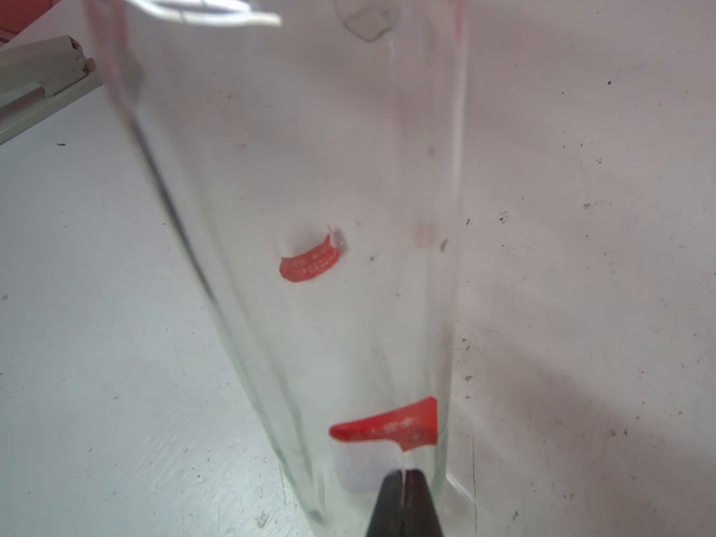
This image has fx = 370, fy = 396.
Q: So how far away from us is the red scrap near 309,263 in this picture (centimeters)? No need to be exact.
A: Roughly 25 cm
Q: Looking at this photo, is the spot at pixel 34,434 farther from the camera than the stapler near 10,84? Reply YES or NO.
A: NO
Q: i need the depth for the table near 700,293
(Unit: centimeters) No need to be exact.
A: Roughly 19 cm
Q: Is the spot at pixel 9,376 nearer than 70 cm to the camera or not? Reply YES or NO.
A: YES
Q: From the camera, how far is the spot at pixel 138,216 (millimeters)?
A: Roughly 319 mm
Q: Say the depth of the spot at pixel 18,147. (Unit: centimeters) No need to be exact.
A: Roughly 39 cm
